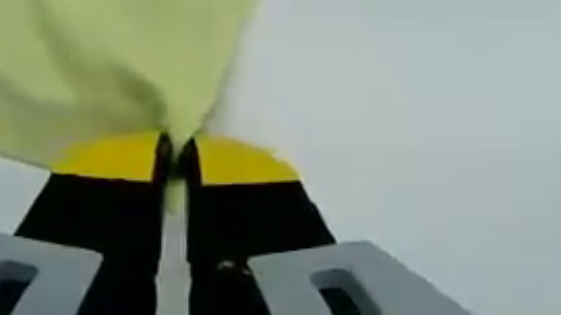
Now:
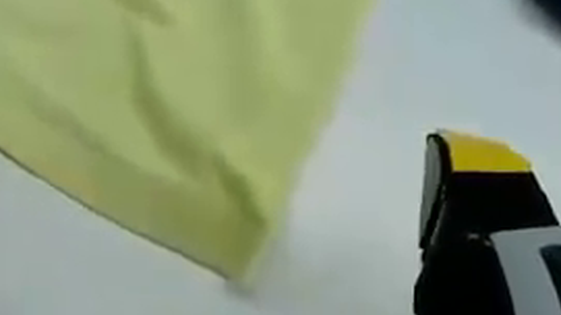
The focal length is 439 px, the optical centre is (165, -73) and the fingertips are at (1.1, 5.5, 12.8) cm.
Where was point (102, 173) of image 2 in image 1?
[21, 120]
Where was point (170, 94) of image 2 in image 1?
[70, 15]
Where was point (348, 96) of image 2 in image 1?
out of view
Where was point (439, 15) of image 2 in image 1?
out of view
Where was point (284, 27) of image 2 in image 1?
out of view
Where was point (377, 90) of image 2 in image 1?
out of view
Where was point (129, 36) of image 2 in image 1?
out of view
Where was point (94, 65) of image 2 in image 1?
[0, 7]
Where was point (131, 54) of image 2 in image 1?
out of view
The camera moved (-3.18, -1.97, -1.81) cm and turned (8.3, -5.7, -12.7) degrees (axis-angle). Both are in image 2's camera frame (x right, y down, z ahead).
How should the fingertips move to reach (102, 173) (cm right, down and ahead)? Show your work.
Match in image 1: (21, 120)
Lens distortion: too large to triangulate
Depth by eye: about 16.3 cm
Right of the camera: about -2.7 cm
Down from the camera: about 10.3 cm
Offset = (right, down, depth) - fingertips = (-2.7, 10.3, 16.3) - (1.1, 5.5, 12.8) = (-3.8, 4.8, 3.5) cm
Between the fingers? no
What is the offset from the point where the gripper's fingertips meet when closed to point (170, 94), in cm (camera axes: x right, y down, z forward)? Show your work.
Match in image 1: (70, 15)
Lens distortion: small
Without the rotation = (70, 15) rotated by (-8.3, 5.7, 12.7) degrees = (88, 62)
Shift in x = 88 - 170 = -82 px
Pixels from centre = 88 - 165 = -77 px
Depth = (focal length * move right - pixels from centre * move ahead) / shift = (439 * (-3.18) - (-77) * (-1.81)) / (-82) = (-1396.02 - 139.37) / (-82) = -1535.39 / (-82) = 18.7 cm
Right of the camera: about 0.2 cm
Down from the camera: about 7.5 cm
Offset = (right, down, depth) - fingertips = (0.2, 7.5, 18.7) - (1.1, 5.5, 12.8) = (-0.9, 2.0, 5.9) cm
Between the fingers? no
